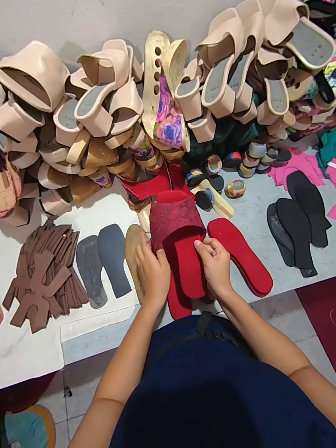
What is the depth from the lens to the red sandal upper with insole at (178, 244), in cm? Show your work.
Edges: (180, 190), (186, 296)
Actual span across the line of sight ≈ 21.8 cm
Span in the image = √((186 - 180)² + (296 - 190)²) = 106 px
Focal length ≈ 190 px
Depth = focal length · actual span / span in the image = 190 · 21.8 / 106 = 39.1 cm
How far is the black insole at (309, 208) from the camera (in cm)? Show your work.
Edges: (294, 172), (327, 245)
Actual span across the line of sight ≈ 25.6 cm
Span in the image = √((327 - 294)² + (245 - 172)²) = 80 px
Depth = focal length · actual span / span in the image = 190 · 25.6 / 80 = 60.8 cm
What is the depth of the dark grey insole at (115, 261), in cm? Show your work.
Edges: (108, 225), (118, 298)
Actual span across the line of sight ≈ 21.6 cm
Span in the image = √((118 - 108)² + (298 - 225)²) = 74 px
Depth = focal length · actual span / span in the image = 190 · 21.6 / 74 = 55.5 cm
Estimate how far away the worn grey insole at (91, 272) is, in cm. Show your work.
Edges: (85, 238), (97, 309)
Actual span across the line of sight ≈ 20.6 cm
Span in the image = √((97 - 85)² + (309 - 238)²) = 72 px
Depth = focal length · actual span / span in the image = 190 · 20.6 / 72 = 54.4 cm
